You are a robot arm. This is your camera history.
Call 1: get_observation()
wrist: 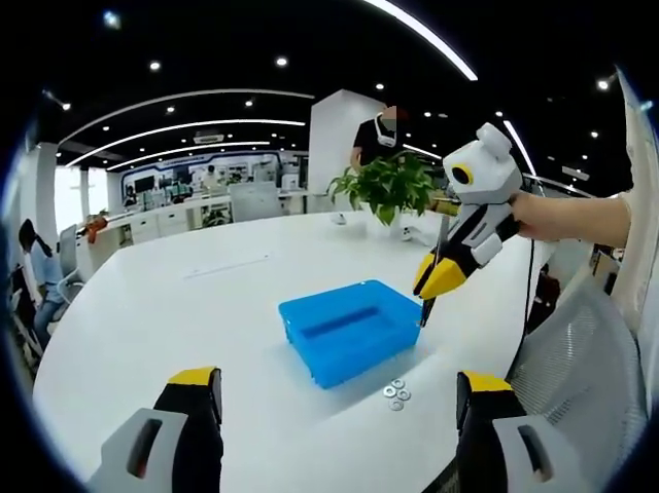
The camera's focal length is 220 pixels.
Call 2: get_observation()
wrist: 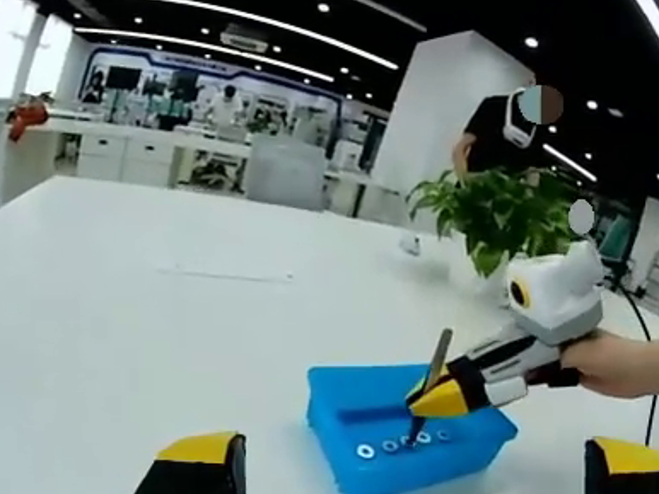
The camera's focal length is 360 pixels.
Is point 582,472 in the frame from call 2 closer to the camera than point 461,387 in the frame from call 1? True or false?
False.
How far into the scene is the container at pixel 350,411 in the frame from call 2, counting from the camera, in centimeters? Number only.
32.4
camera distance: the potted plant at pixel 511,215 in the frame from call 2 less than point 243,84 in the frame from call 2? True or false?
True.
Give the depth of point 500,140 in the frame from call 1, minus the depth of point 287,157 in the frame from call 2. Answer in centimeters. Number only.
-169.0
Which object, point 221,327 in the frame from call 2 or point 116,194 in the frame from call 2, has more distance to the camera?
point 116,194 in the frame from call 2
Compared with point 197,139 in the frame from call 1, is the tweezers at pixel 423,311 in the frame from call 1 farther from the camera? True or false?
False.
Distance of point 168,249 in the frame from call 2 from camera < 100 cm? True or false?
True.
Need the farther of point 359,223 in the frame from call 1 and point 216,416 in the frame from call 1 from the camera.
point 359,223 in the frame from call 1
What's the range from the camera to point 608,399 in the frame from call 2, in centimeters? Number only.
41.2
